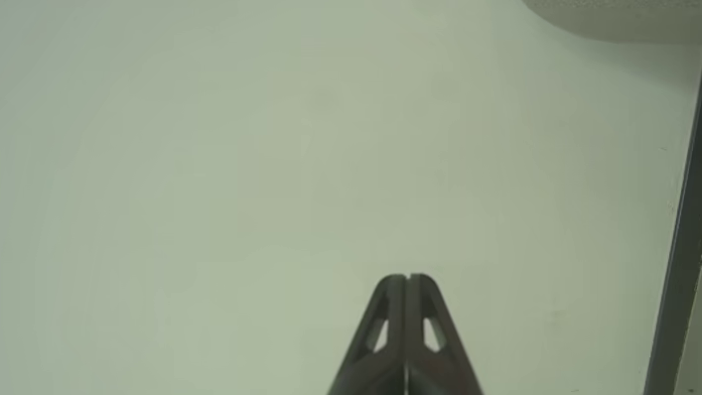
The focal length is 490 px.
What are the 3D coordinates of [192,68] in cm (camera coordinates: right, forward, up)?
(-15.6, 55.9, 12.8)

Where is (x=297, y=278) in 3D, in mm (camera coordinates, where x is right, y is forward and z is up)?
(-65, 633, -101)

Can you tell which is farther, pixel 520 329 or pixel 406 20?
pixel 520 329

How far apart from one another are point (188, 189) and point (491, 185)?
349 millimetres

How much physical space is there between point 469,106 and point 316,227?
0.228 metres

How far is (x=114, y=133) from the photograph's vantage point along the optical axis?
0.575 metres

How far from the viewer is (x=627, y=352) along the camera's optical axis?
25.97 inches

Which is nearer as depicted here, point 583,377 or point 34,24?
point 34,24

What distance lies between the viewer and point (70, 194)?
23.30 inches

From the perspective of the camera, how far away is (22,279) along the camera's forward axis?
617 mm

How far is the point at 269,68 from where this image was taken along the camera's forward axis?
559 mm

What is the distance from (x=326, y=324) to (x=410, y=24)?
0.376 metres

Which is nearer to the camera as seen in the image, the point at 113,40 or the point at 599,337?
the point at 113,40

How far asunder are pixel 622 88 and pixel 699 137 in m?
0.123

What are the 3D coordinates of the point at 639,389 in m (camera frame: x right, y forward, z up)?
(0.451, 0.680, -0.295)

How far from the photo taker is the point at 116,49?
55.1 cm

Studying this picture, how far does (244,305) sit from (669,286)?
57.9 centimetres

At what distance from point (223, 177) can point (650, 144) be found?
50.8cm

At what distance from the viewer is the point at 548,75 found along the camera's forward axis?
55.3 cm

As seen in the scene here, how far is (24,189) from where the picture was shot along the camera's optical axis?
588mm

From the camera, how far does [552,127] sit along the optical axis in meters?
0.569
